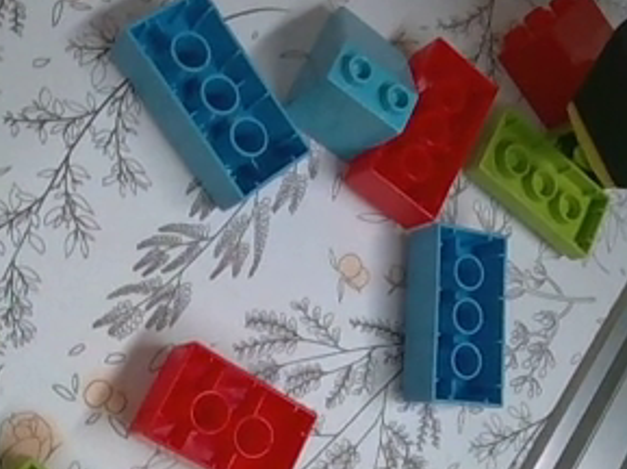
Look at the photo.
**Question:** Could you tell me the width of the flat red brick located at x=222, y=422?
**Answer:** roughly 3.0 centimetres

**Question:** How far does the flat red brick located at x=222, y=422 extend at its longest?
**Answer:** About 5.1 centimetres, I think.

**Question:** From where this photo was taken, how far away is the long blue brick located at x=209, y=94?
**Answer:** Roughly 27.8 centimetres from the viewpoint.

**Question:** From where this photo was taken, how far away is the flat red brick located at x=222, y=422?
**Answer:** Approximately 25.5 centimetres.

